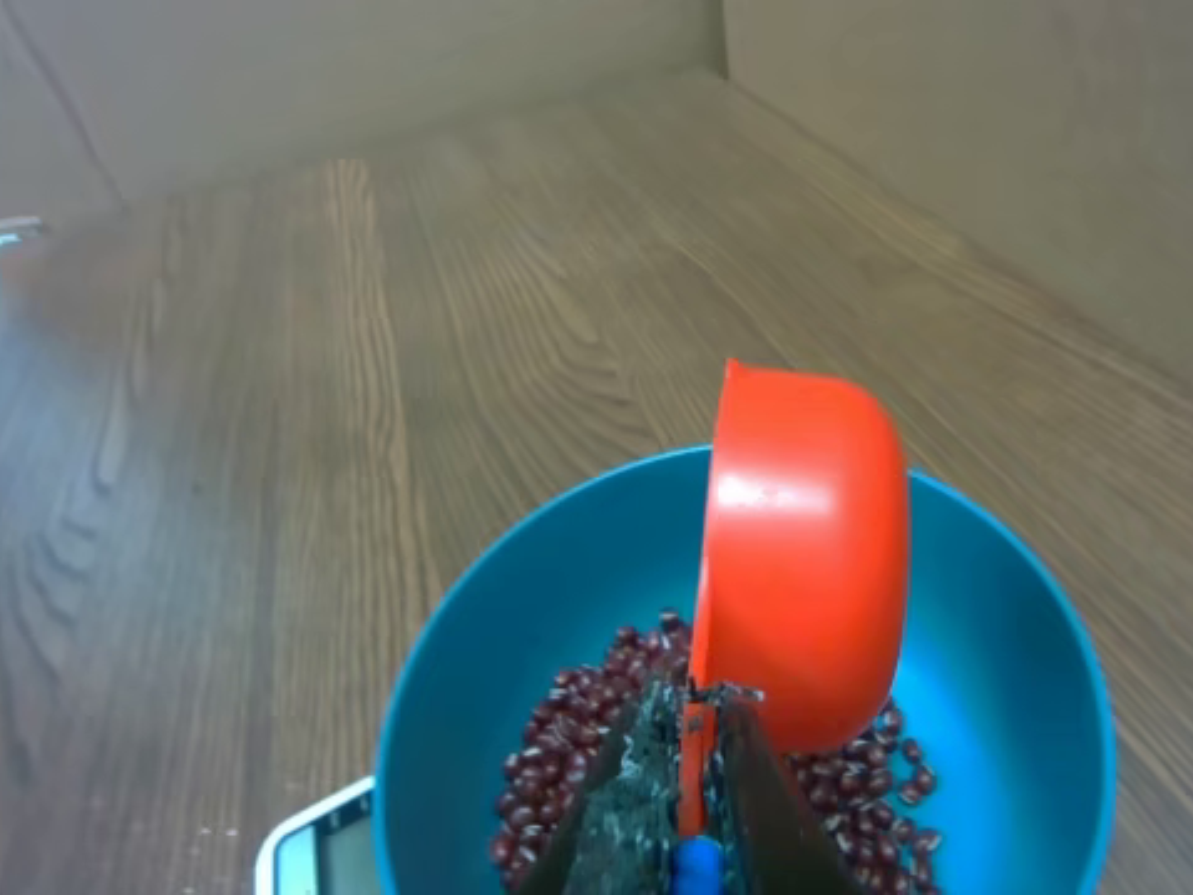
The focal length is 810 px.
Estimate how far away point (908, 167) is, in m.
0.58
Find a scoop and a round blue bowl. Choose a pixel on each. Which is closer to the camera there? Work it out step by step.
Scoop: pixel (809, 518), depth ≈ 12.1 cm
Round blue bowl: pixel (587, 568), depth ≈ 25.4 cm
Comparison: 12.1 < 25.4
Answer: scoop
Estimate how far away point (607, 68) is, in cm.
85.2
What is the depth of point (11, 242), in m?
0.75
